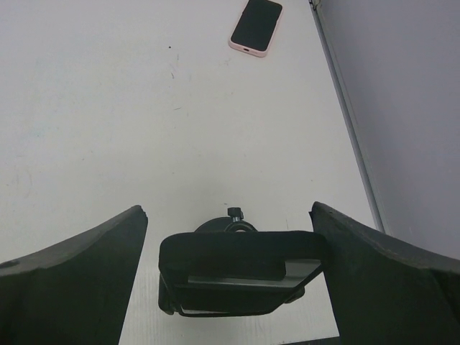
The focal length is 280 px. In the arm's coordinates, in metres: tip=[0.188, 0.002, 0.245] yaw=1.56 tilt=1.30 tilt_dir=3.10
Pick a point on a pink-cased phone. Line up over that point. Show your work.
Pink-cased phone: pixel (237, 47)
Spot straight below the gripper: (207, 262)
Offset right in the image ~ 0.041 m
Offset up in the image ~ 0.378 m
Image right, in the arm's axes = (cos(yaw), sin(yaw)) = (cos(1.56), sin(1.56)) = (0.011, 1.000)
Image up, in the arm's axes = (-sin(yaw), cos(yaw)) = (-1.000, 0.011)
Move = offset right * image right + offset up * image up = 0.041 * (0.011, 1.000) + 0.378 * (-1.000, 0.011) = (-0.378, 0.045) m
New position = tip + move = (0.188, 0.002) + (-0.378, 0.045) = (-0.190, 0.047) m
Distance to move = sqrt((-0.378)**2 + 0.045**2) = 0.381 m
Lined up to begin with (within 0.02 m)? 0.381 >= 0.02, so no
